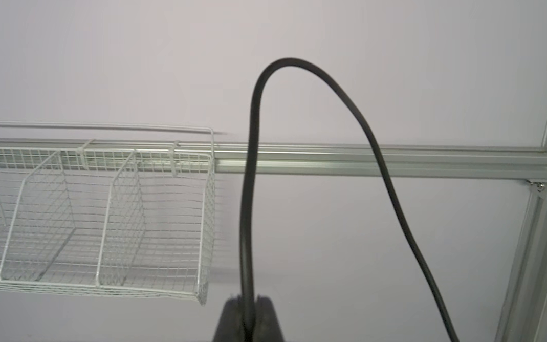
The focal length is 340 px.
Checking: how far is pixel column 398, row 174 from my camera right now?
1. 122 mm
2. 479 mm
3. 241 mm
2.
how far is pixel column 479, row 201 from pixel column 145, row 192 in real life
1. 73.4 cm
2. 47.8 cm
2.
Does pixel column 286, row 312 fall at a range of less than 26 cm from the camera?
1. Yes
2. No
2.
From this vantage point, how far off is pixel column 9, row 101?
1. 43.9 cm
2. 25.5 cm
1.
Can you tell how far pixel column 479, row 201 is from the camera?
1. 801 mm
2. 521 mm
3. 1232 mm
2.
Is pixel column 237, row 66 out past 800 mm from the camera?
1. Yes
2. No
2.
